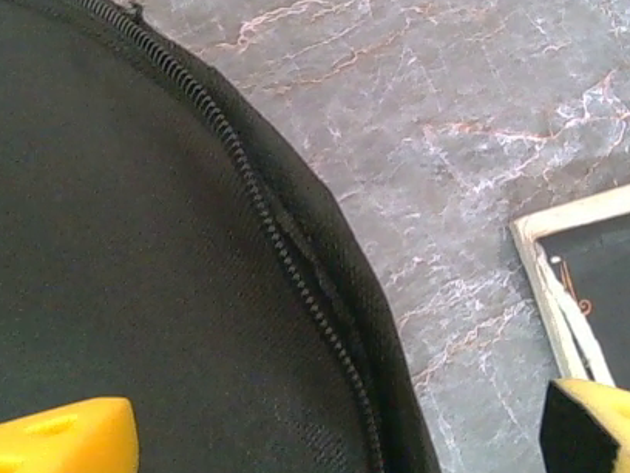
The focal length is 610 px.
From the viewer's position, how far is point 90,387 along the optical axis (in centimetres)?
19.9

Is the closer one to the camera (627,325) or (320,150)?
(627,325)

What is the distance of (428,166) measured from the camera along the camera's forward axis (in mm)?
234

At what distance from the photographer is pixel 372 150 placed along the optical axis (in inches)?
9.27

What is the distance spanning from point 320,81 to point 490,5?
0.08 m

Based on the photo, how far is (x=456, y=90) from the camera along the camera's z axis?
0.24 m

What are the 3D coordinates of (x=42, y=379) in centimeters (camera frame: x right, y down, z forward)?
(-8.7, 4.5, 19.9)

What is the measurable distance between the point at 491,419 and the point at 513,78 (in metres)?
0.13

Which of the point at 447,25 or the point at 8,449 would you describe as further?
the point at 447,25

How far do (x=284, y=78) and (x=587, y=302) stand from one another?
0.460ft

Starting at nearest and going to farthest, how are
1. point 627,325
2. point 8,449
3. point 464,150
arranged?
point 8,449, point 627,325, point 464,150

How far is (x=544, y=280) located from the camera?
0.21 m

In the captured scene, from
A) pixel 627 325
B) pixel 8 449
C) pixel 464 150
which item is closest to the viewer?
pixel 8 449

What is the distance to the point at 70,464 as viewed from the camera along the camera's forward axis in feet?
0.25

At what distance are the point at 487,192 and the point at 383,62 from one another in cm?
6.6

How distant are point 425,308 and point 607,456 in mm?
155

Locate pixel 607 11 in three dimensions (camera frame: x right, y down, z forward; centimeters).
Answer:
(12.1, -9.3, 24.0)

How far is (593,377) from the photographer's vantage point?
0.21 m

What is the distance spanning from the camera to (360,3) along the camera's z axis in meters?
0.24

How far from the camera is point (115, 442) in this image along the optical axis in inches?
3.54

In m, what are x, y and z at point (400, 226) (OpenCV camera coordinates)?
(0.033, -0.004, 0.232)

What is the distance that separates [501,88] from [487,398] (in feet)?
0.39

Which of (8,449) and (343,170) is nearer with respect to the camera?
(8,449)
